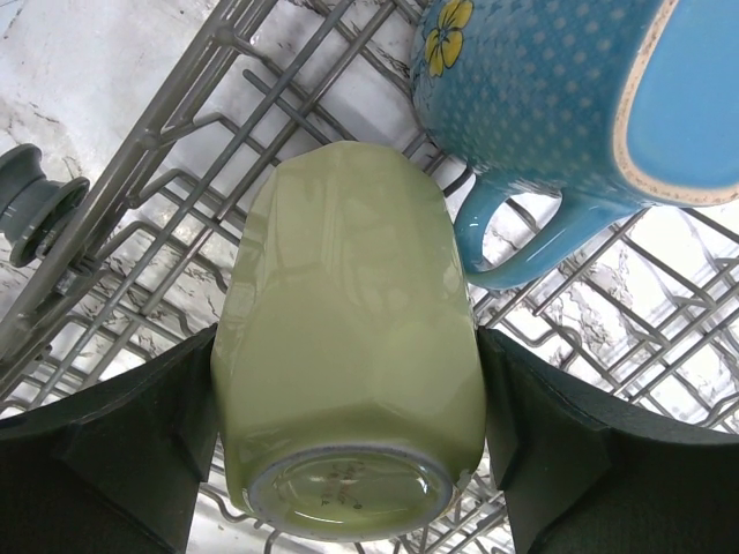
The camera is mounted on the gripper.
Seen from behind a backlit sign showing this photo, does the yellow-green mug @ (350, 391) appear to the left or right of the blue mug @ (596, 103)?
right

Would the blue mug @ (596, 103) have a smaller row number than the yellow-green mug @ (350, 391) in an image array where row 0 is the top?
yes

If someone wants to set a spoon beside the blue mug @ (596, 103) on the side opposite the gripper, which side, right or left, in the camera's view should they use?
right

